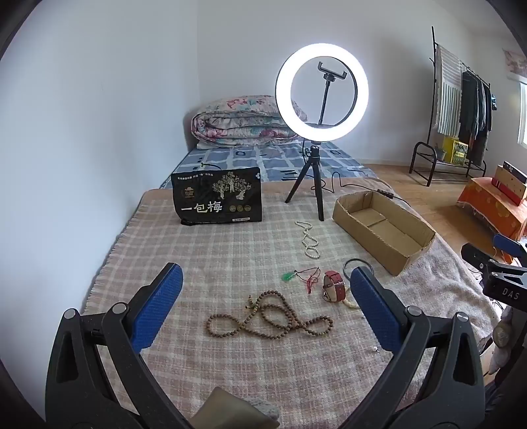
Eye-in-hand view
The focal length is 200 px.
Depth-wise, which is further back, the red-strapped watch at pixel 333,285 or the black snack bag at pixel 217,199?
Probably the black snack bag.
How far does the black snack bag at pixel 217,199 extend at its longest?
It's 9.3 inches long.
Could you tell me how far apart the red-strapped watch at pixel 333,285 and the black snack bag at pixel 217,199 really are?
Just about 13.9 inches.
